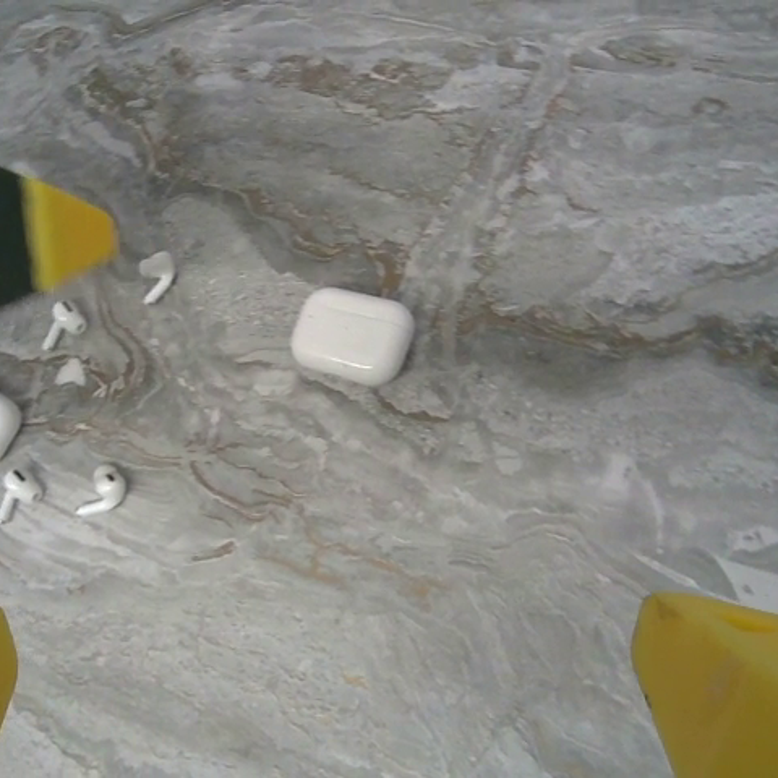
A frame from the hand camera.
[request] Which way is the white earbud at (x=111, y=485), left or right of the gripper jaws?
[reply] left
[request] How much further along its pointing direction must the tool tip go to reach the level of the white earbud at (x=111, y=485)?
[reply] around 21 centimetres
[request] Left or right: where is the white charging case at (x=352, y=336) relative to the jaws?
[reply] right
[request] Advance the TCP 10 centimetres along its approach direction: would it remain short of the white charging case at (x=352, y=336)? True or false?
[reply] true
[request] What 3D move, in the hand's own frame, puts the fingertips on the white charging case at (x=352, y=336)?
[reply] 2 centimetres right; 4 centimetres down; 22 centimetres forward
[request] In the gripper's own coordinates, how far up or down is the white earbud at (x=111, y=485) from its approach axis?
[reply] 12 centimetres down
